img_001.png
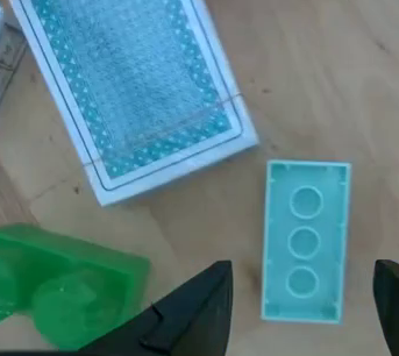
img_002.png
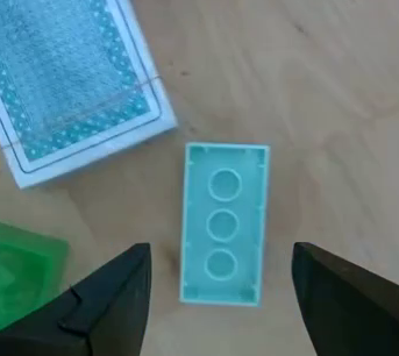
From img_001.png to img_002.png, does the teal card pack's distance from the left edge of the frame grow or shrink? shrink
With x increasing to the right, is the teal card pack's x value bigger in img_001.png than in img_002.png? yes
